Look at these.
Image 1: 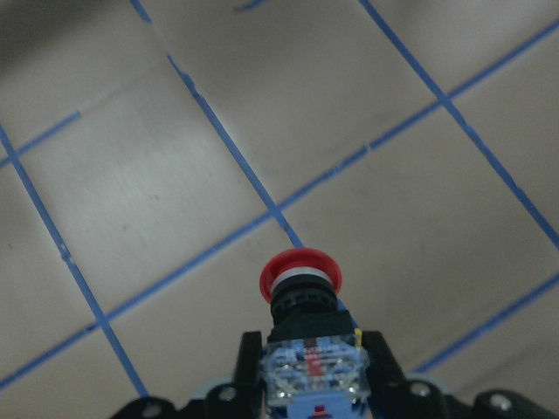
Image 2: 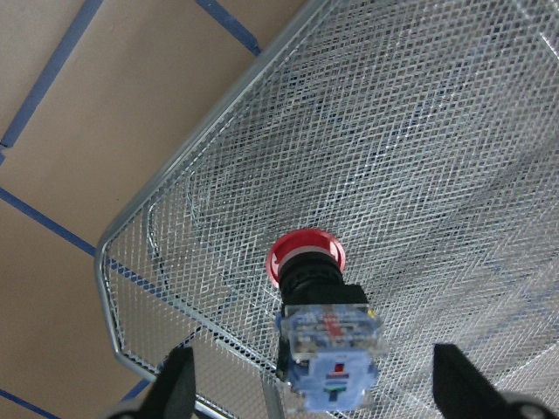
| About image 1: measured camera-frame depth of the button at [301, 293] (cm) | 18 |
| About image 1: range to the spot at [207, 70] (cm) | 51 |
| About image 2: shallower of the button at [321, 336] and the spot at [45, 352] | button at [321, 336] |
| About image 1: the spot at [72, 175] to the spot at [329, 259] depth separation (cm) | 29 |
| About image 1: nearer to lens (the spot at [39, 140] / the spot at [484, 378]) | spot at [484, 378] |
